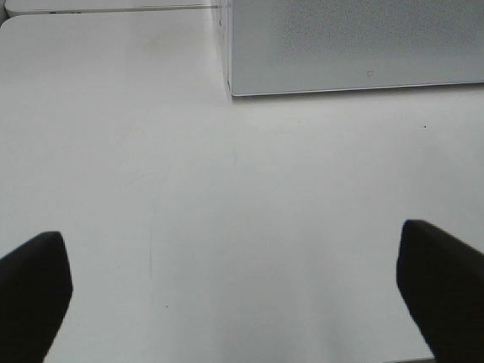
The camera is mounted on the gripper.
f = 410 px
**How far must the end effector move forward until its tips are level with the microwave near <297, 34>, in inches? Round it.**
Around 15 in.

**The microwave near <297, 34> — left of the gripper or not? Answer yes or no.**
No.

